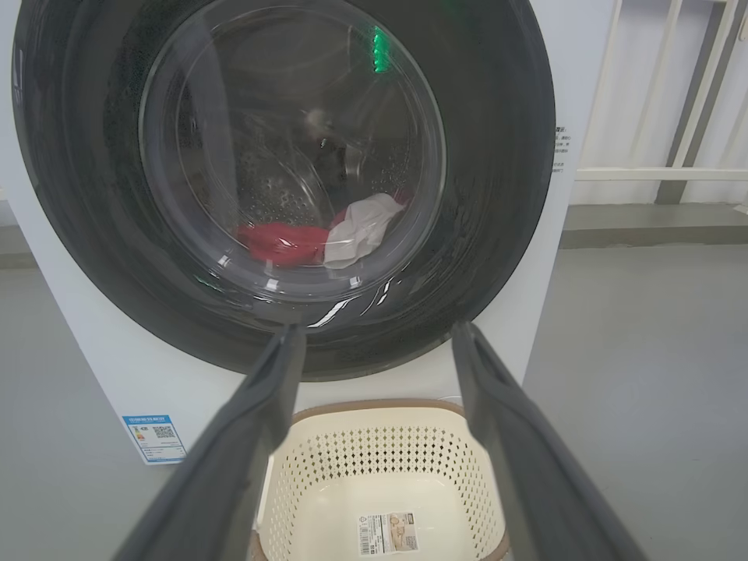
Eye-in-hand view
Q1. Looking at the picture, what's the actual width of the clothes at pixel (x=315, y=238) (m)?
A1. around 0.057 metres

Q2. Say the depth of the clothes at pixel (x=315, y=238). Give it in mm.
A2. around 510 millimetres

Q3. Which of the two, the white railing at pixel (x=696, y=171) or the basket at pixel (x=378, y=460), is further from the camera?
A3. the white railing

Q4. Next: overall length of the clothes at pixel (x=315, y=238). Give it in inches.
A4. around 4.5 inches

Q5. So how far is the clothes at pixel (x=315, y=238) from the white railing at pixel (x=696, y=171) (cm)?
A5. around 142.9 centimetres

